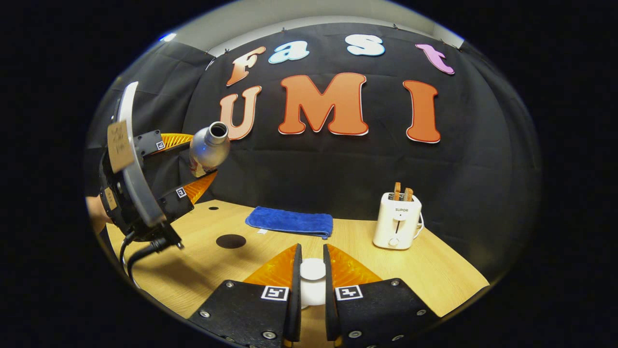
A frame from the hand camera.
What depth does the camera see the dark round coaster at 231,241 at, in centimetres? Round it.
Answer:
40
What is the distance between the camera and the folded blue cloth at 289,221, in centimetres? Round it.
Answer:
58
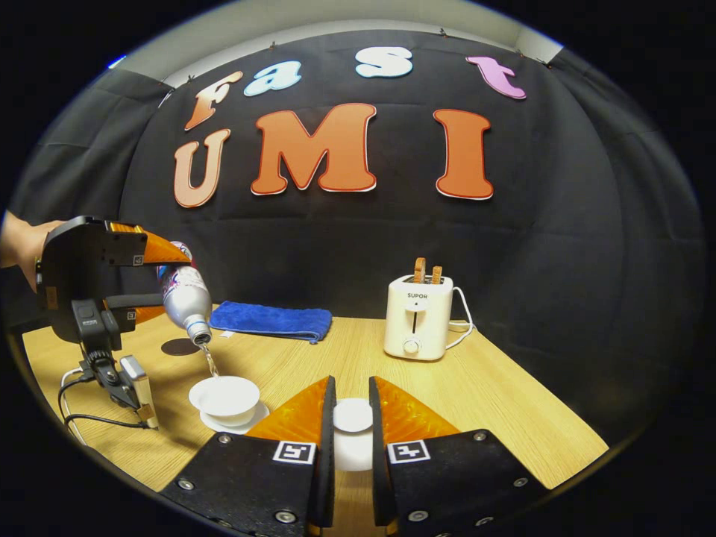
What depth does the camera see the point at 441,210 at, in centimetres? Round it.
Answer:
56
What is the distance between the camera and the folded blue cloth at 273,320, in centimetres? Round it.
Answer:
60
